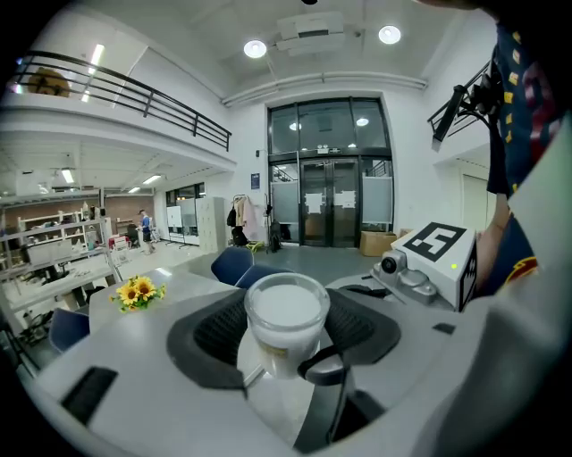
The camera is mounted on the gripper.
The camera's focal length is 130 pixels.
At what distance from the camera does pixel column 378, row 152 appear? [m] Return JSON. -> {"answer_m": 3.01}
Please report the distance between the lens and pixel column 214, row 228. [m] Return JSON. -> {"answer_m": 3.86}
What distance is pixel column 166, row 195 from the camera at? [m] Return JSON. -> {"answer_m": 5.34}
